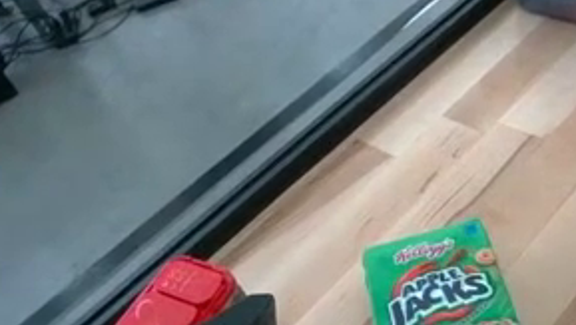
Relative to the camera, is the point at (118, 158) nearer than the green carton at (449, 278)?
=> no
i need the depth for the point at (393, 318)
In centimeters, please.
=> 33.5
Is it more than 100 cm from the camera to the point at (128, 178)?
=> yes
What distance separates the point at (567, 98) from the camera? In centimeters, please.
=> 47.5
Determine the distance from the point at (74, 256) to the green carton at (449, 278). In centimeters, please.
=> 173.9
